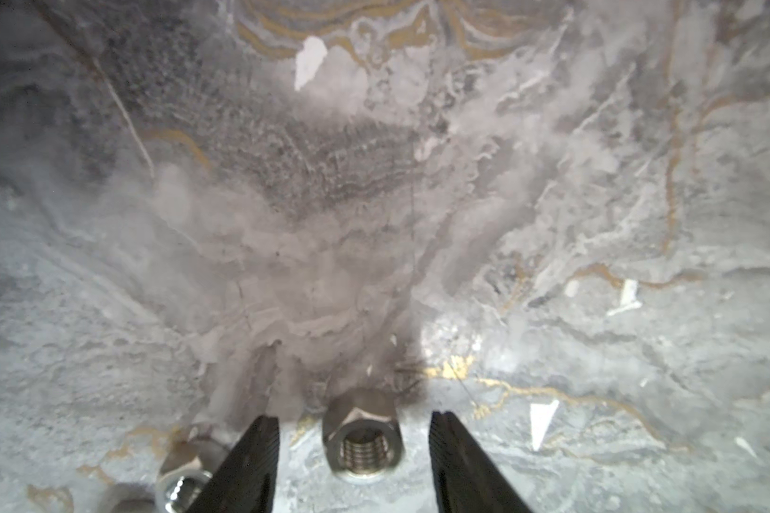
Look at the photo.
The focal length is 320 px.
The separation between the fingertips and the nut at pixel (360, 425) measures 0.3 cm.
